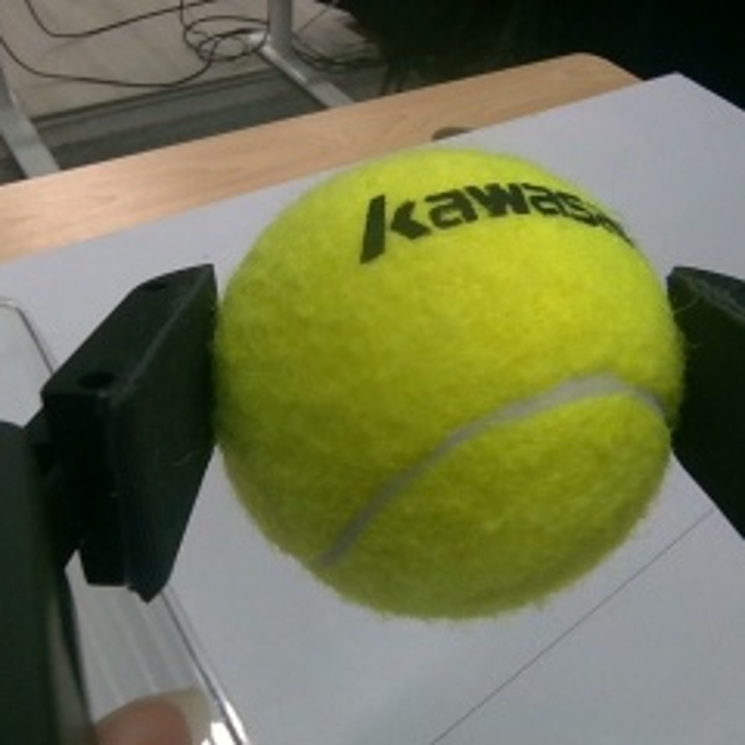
[request] Set the gripper width for the tennis ball: how wide is it?
(1) 5.6 cm
(2) 11.0 cm
[reply] 1
